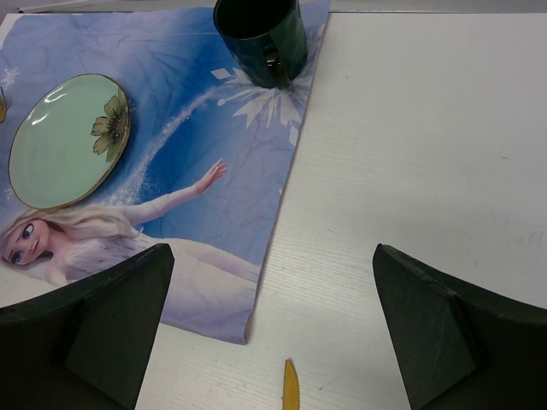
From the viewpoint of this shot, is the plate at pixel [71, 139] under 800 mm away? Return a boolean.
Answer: True
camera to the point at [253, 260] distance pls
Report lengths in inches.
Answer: 13.4 in.
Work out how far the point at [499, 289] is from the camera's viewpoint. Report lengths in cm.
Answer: 27.7 cm.
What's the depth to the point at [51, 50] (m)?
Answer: 0.544 m.
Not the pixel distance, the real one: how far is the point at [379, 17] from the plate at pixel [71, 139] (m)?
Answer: 0.432 m.
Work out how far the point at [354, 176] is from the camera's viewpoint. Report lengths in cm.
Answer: 34.2 cm.
